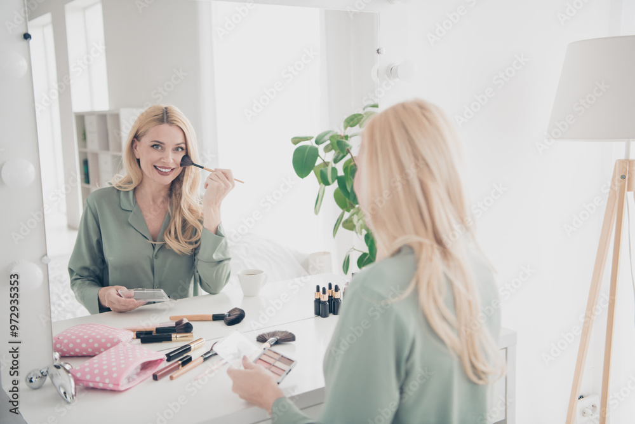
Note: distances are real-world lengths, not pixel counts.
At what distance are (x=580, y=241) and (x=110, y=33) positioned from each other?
197 centimetres

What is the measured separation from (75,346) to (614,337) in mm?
2100

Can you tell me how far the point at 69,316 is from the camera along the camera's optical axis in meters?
1.12

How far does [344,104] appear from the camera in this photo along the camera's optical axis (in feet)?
4.82

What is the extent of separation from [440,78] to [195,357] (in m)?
1.22

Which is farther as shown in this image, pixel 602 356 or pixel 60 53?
pixel 602 356

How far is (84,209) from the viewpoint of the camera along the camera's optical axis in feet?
3.69

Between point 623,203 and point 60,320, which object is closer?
point 60,320

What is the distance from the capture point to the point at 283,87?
1346 mm

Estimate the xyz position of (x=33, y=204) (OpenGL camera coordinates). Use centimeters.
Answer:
(-58, 2, -102)

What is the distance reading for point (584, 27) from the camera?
1996 millimetres

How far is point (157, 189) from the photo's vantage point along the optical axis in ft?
3.94

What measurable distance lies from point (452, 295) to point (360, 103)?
2.94 ft

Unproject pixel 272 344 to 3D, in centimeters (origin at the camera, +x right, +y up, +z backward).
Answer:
(-11, -32, -119)

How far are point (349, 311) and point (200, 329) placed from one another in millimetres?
636

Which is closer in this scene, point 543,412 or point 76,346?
point 76,346

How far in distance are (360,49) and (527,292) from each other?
1.22m

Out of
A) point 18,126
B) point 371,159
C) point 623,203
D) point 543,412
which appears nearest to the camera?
point 371,159

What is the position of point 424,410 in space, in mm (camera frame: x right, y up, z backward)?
(161, -299, -744)

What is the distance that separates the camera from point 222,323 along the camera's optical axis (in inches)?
50.0

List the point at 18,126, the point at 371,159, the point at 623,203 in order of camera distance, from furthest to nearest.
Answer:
the point at 623,203 > the point at 18,126 > the point at 371,159

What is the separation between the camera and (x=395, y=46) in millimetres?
1595

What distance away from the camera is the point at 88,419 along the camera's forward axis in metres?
0.87
